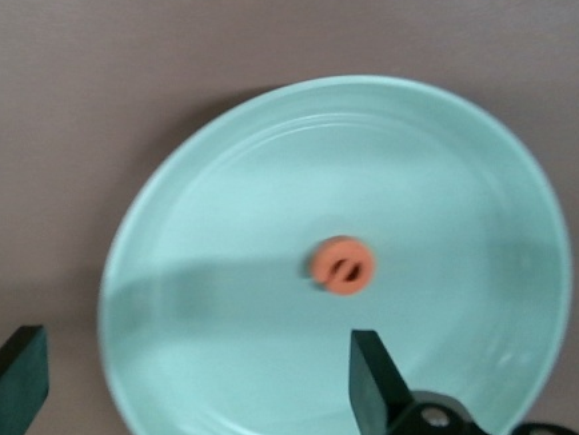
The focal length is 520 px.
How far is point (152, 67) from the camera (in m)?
0.21
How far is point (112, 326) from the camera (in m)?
0.20
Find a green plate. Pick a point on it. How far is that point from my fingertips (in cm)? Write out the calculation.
Where the fingertips would meet: pixel (202, 340), depth ≈ 16.4 cm
Green plate: pixel (226, 347), depth ≈ 23.0 cm
Forward = object depth − fingertip depth = 23.0 − 16.4 = 6.6 cm
Right of the fingertips ≈ 0.6 cm
Down from the fingertips ≈ 2.7 cm
Total distance = √(forward² + right² + down²) = √(6.6² + 0.6² + 2.7²) = 7.2 cm
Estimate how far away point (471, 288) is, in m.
0.24
